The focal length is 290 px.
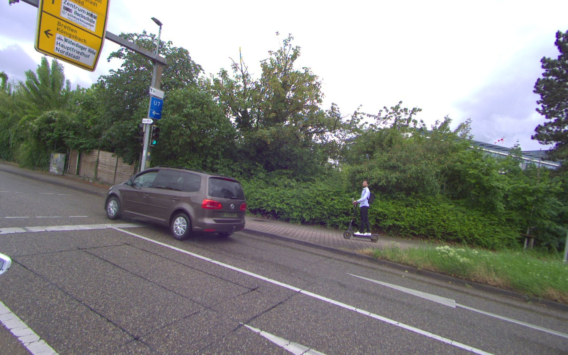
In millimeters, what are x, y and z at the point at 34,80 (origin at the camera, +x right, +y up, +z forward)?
(-17818, 7163, 20734)

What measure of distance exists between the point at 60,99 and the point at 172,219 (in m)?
22.0

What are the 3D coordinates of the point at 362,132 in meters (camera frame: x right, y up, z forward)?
(4.51, 2.98, 17.01)

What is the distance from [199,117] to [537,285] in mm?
11868

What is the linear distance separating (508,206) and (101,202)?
16.8 meters

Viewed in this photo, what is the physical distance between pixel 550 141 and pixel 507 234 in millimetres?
9185

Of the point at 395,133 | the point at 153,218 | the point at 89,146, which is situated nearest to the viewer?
the point at 153,218

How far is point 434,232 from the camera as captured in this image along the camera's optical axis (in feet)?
39.9

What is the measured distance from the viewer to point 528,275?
616 cm

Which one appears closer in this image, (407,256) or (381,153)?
(407,256)

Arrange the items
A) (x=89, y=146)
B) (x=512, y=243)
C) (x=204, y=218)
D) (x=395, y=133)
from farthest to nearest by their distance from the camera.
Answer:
1. (x=89, y=146)
2. (x=395, y=133)
3. (x=512, y=243)
4. (x=204, y=218)

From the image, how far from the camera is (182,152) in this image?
1372cm

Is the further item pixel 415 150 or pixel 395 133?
pixel 395 133

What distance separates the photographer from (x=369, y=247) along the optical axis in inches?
333

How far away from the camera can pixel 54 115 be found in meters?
18.7

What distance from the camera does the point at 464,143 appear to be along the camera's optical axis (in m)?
15.2

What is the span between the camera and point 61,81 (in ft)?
70.5

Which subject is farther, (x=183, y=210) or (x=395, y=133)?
(x=395, y=133)

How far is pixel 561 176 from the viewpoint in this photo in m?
14.3

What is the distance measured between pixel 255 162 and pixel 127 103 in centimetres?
699

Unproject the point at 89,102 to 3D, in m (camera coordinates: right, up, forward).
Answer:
(-12.18, 4.96, 18.14)

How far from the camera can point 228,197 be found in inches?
307

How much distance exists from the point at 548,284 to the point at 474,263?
1.28 metres
